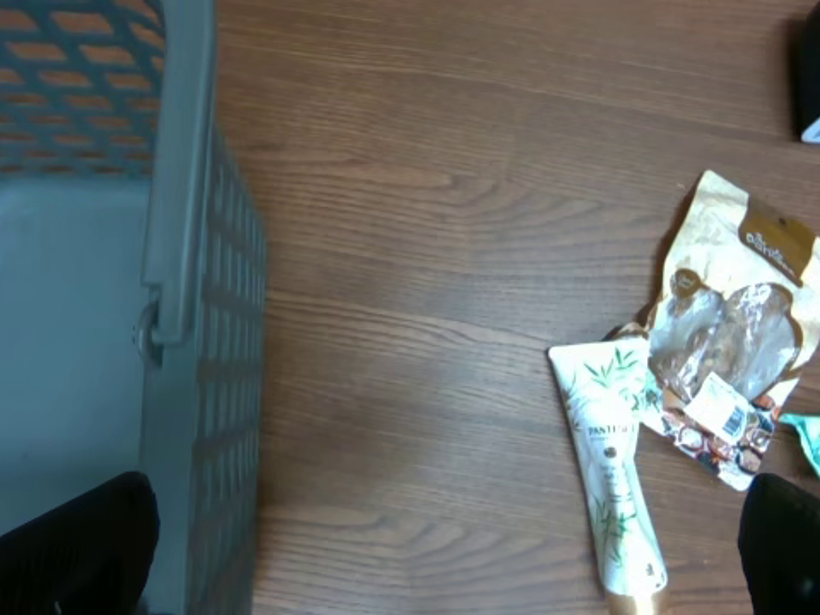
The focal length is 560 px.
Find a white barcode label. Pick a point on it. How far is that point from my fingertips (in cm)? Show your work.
Where the fingertips would meet: at (433, 504), depth ≈ 9.5 cm
White barcode label: at (720, 409), depth ≈ 43.6 cm
Forward = object depth - fingertip depth = 43.6 - 9.5 = 34.1 cm
Right of the fingertips ≈ 22.3 cm
Down from the fingertips ≈ 4.6 cm
Distance = √(forward² + right² + down²) = √(34.1² + 22.3² + 4.6²) = 41.0 cm
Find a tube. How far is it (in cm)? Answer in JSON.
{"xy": [605, 381], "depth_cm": 43.3}
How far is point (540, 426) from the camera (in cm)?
45.8
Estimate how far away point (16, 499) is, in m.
0.419
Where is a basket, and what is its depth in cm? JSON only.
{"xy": [79, 246], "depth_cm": 44.2}
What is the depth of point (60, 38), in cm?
26.5
